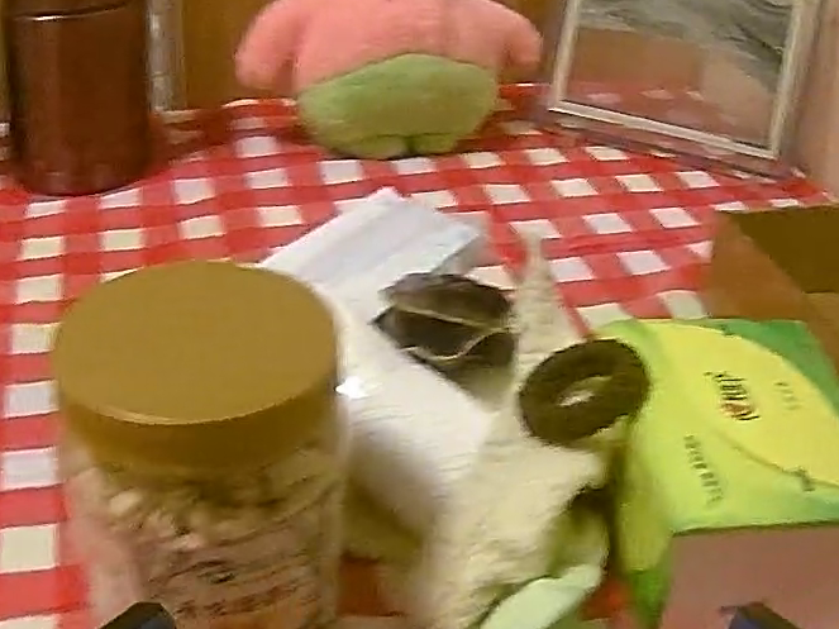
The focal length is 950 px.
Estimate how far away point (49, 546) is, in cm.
38.5
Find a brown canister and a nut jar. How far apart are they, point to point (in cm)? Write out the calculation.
Brown canister: pixel (74, 0), depth ≈ 57.5 cm
Nut jar: pixel (200, 411), depth ≈ 26.0 cm
Offset in the image plane ≈ 33.3 cm
Depth offset = 57.5 - 26.0 = 31.5 cm
Total distance = √(offset in the image plane² + depth offset²) = √(33.3² + 31.5²) = 45.8 cm
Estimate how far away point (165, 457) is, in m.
0.26
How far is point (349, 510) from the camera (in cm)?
38.9
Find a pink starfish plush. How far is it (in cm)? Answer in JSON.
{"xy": [390, 62], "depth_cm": 65.3}
